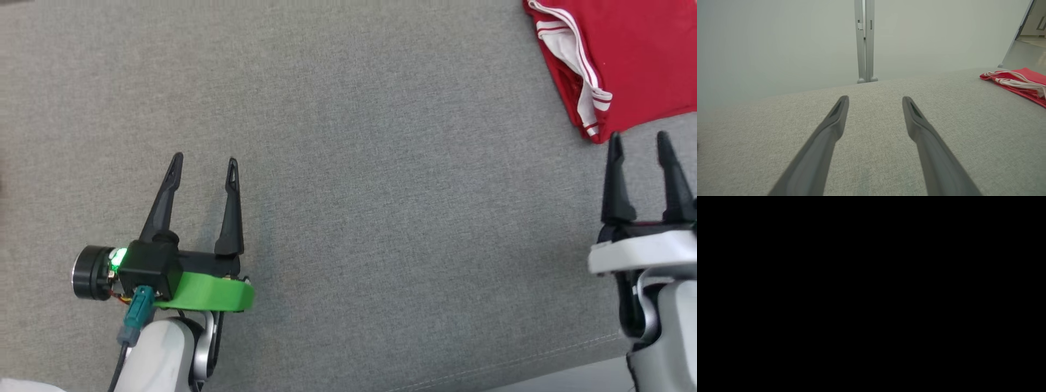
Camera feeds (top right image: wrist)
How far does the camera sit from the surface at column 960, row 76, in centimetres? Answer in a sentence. Measured from the camera, the surface at column 960, row 76 is 39.4cm away.
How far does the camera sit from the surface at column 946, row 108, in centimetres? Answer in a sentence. Measured from the camera, the surface at column 946, row 108 is 25.4cm away.
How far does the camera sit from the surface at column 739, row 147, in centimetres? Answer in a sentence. Measured from the camera, the surface at column 739, row 147 is 18.6cm away.
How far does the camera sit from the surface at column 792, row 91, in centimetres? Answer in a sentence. Measured from the camera, the surface at column 792, row 91 is 60.8cm away.
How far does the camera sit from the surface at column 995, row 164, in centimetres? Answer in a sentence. Measured from the camera, the surface at column 995, row 164 is 16.2cm away.
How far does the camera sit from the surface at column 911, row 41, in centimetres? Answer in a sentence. Measured from the camera, the surface at column 911, row 41 is 63.7cm away.
